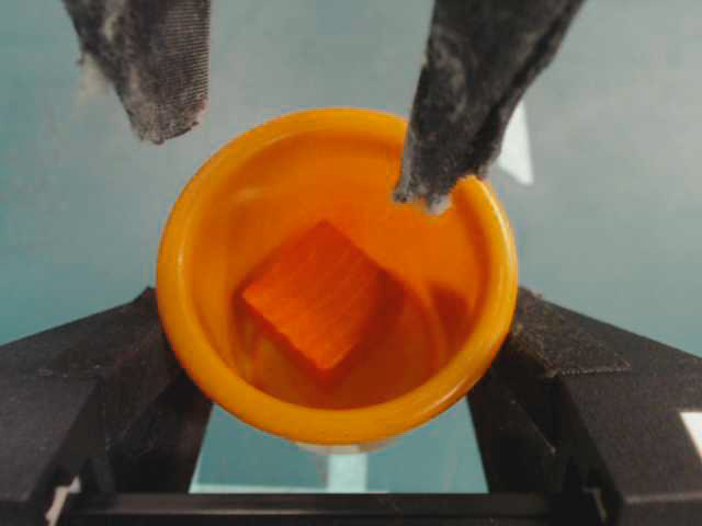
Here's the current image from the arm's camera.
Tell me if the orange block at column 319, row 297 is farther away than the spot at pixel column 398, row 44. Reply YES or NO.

NO

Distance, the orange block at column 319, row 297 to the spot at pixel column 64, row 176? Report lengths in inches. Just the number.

6.6

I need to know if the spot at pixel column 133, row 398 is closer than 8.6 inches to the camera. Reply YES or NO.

YES

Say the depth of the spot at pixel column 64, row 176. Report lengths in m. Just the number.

0.258

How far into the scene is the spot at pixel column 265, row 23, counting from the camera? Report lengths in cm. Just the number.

28.7

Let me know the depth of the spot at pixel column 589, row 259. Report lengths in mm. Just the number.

245

